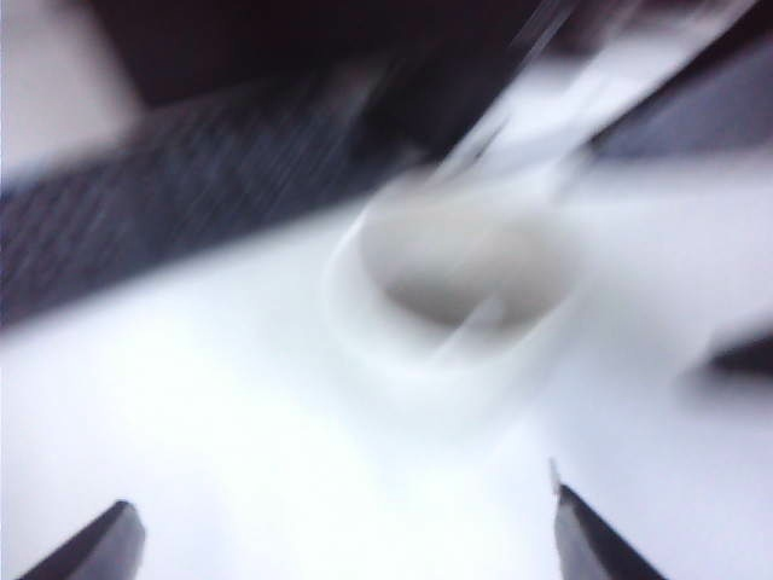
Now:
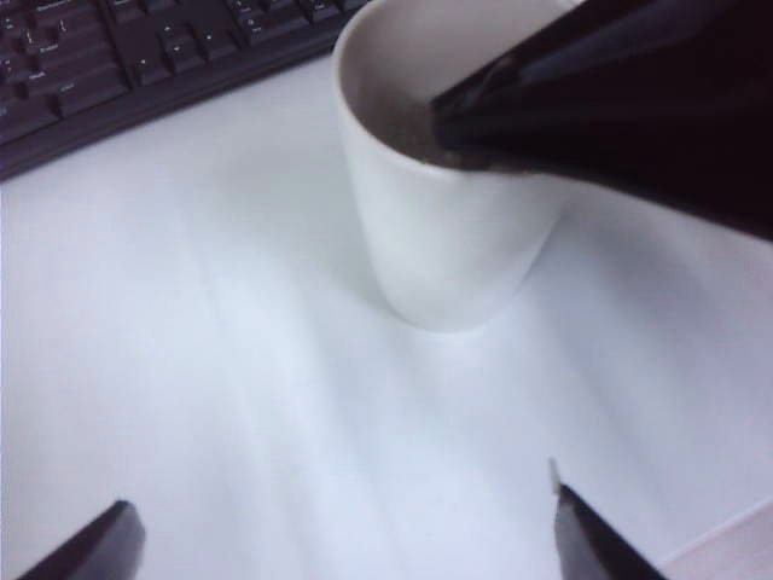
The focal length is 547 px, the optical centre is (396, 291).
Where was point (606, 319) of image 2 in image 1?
[587, 466]
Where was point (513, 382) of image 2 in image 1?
[500, 529]
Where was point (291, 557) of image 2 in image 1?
out of view
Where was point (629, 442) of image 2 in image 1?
out of view
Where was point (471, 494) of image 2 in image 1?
out of view
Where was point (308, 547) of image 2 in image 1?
out of view
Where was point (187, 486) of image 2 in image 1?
out of view
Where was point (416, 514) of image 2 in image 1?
out of view
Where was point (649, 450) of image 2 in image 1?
out of view
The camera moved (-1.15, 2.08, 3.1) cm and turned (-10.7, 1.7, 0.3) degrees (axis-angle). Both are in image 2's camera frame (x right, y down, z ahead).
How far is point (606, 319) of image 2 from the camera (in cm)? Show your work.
Match in image 1: (587, 466)
Lens distortion: small
Corrected for the turn = (587, 466) rotated by (10.7, -1.7, -0.3) degrees = (562, 357)
Parallax in x = 562 - 606 = -44 px
Pixels from centre = 562 - 396 = 166 px
Depth = (focal length * move right - pixels from centre * move ahead) / parallax = (547 * (-1.15) - 166 * 3.1) / (-44) = (-629.05 - 514.6) / (-44) = -1143.65 / (-44) = 26.0 cm
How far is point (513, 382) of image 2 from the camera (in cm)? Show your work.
Match in image 1: (500, 529)
Lens distortion: small
Corrected for the turn = (500, 529) rotated by (10.7, -1.7, -0.3) degrees = (478, 414)
Parallax in x = 478 - 513 = -35 px
Pixels from centre = 478 - 396 = 82 px
Depth = (focal length * move right - pixels from centre * move ahead) / parallax = (547 * (-1.15) - 82 * 3.1) / (-35) = (-629.05 - 254.2) / (-35) = -883.25 / (-35) = 25.2 cm
